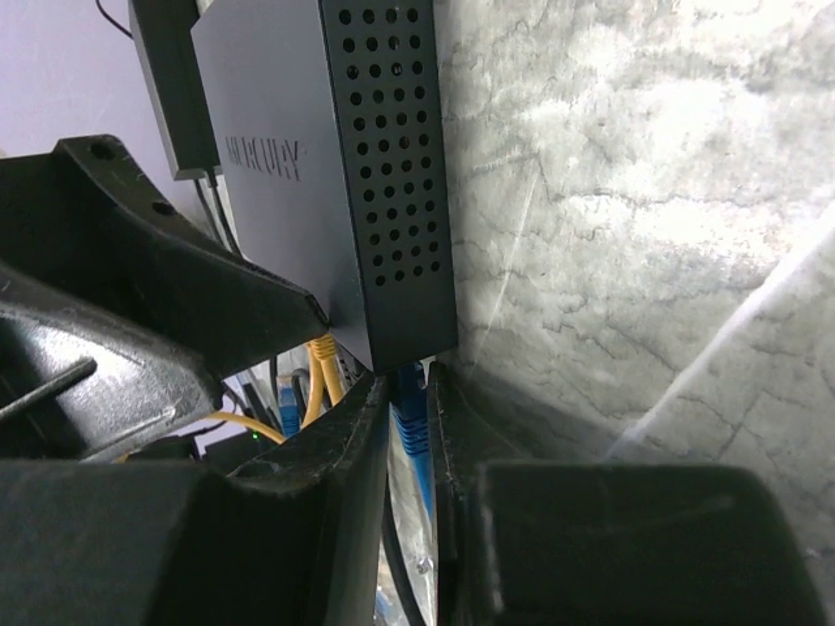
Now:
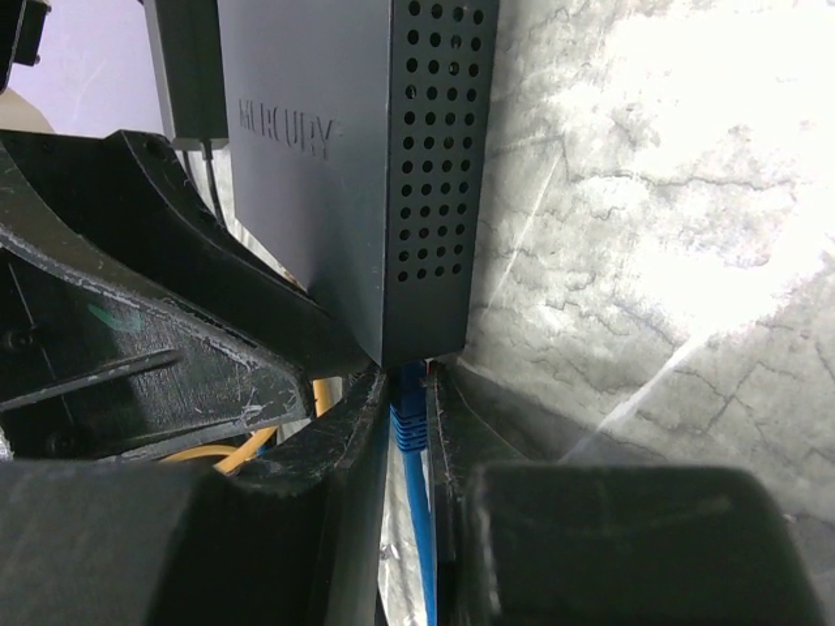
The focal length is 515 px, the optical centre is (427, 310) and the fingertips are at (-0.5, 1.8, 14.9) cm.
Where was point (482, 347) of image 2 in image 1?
[487, 368]
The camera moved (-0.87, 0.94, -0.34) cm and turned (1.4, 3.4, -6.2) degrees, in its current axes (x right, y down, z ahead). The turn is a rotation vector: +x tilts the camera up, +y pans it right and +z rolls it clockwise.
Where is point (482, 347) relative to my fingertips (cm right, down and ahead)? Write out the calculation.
Same point in image 1: (487, 368)
Lens distortion: small
Corrected for the turn = (487, 368) rotated by (-1.4, -3.4, 6.2) degrees = (449, 385)
Disparity in y = 385 - 347 = 38 px
Pixels from centre = 385 - 310 = 75 px
Depth = (focal length * move down - pixels from centre * move ahead) / disparity = (515 * 0.94 - 75 * (-0.34)) / 38 = (484.1 - (-25.5)) / 38 = 509.6 / 38 = 13.4 cm
Right of the camera = (x - centre x) * depth / focal length = (482 - 427) * 13.4 / 515 = 1.4 cm
Down from the camera = (y - centre y) * depth / focal length = (347 - 310) * 13.4 / 515 = 1.0 cm
From the fingertips = (right, down, depth) - fingertips = (1.4, 1.0, 13.4) - (-0.5, 1.8, 14.9) = (1.9, -0.8, -1.5) cm
Between the fingers? maybe
